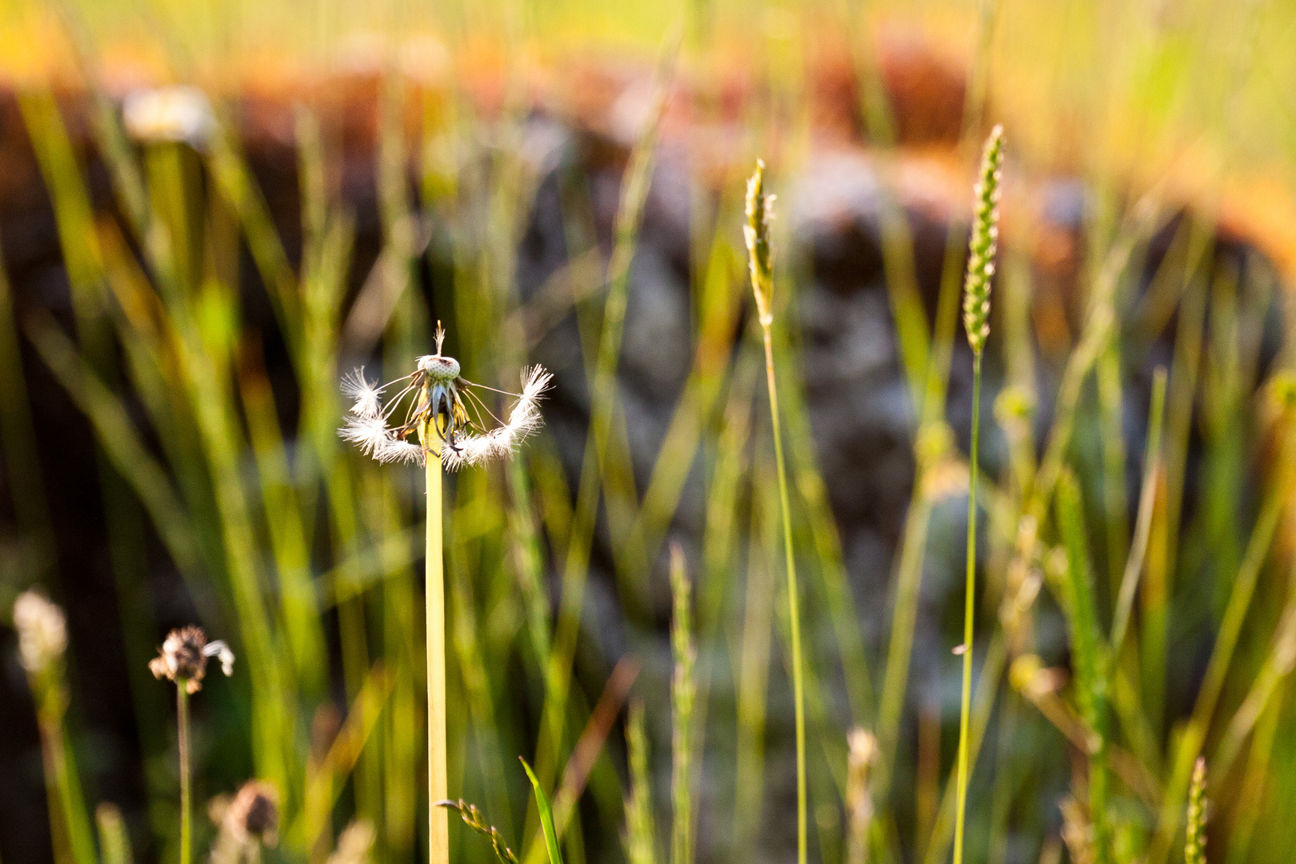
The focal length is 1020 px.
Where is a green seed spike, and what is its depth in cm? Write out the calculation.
Position in the image: (984, 245)
Opposite edges: (974, 351), (997, 126)
Size in the image = √((997 - 974)² + (351 - 126)²) = 226 px
Real size ≈ 3.9 cm
Distance = focal length × real size / size in the image = 1020 × 3.9 / 226 = 17.6 cm
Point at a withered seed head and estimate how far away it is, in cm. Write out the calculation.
Position in the image: (190, 658)
Opposite edges: (150, 663), (232, 652)
Size in the image = √((232 - 150)² + (663 - 652)²) = 83 px
Real size ≈ 1.5 cm
Distance = focal length × real size / size in the image = 1020 × 1.5 / 83 = 18.4 cm
